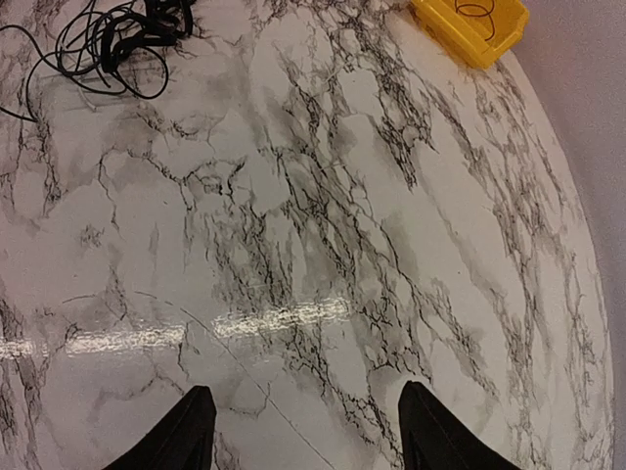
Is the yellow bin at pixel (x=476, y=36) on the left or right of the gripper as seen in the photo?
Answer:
Right.
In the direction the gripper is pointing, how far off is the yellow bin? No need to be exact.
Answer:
32 centimeters.
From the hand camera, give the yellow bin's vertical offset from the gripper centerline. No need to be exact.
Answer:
Up: 16 centimeters.
